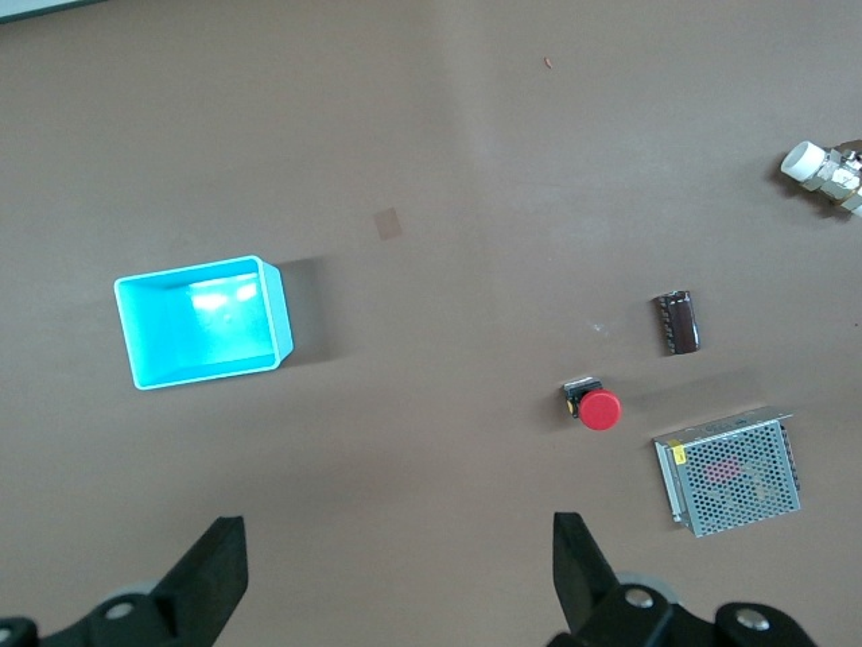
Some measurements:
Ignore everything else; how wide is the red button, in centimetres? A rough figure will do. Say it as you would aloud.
four centimetres
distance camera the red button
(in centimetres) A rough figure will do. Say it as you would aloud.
forty-eight centimetres
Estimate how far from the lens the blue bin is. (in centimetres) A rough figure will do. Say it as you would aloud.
fifty-seven centimetres
